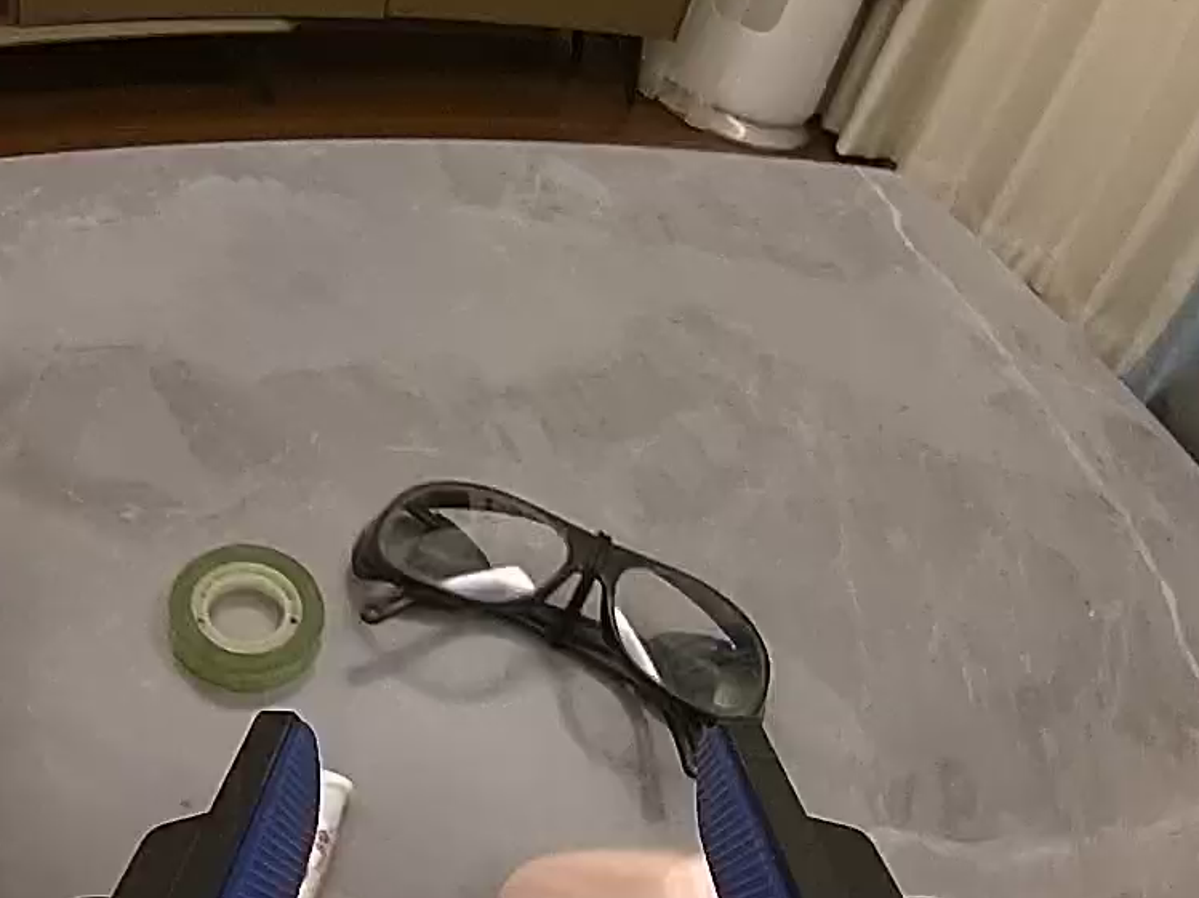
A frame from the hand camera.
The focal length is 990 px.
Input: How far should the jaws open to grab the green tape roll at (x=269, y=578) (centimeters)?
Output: 4.7
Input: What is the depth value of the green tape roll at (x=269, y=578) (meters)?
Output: 0.298
